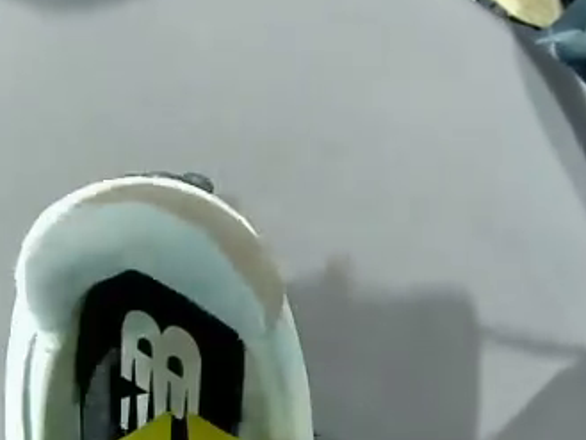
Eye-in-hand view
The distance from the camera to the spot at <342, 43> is 0.219 meters.
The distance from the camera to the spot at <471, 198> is 0.217 meters.
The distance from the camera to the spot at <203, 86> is 0.187 meters.
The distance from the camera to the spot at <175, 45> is 0.189 meters.
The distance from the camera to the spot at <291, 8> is 0.217 meters.
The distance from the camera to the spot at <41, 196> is 0.152 meters.
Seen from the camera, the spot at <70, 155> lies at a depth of 0.160 meters.
